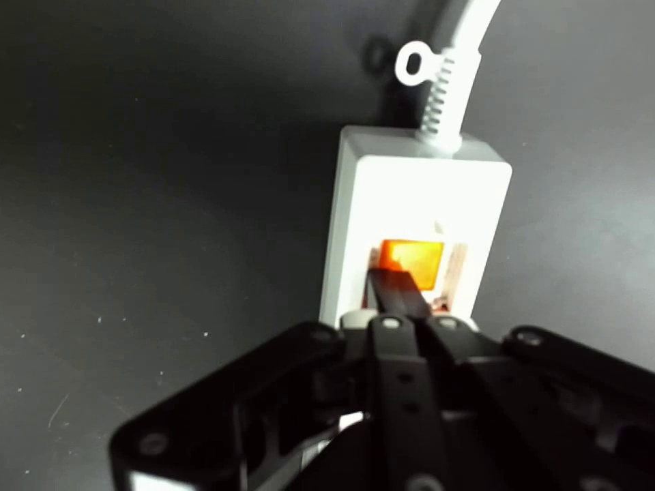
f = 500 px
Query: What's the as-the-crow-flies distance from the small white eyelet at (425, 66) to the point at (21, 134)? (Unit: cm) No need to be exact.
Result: 14 centimeters
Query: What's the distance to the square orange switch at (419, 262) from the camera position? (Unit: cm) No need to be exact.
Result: 17 centimeters
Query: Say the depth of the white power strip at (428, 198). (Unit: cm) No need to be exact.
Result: 16 centimeters
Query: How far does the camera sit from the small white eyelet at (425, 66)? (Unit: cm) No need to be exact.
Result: 17 centimeters
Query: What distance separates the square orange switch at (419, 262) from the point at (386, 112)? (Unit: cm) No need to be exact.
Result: 6 centimeters
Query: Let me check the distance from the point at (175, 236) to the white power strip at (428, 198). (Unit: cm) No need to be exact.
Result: 10 centimeters
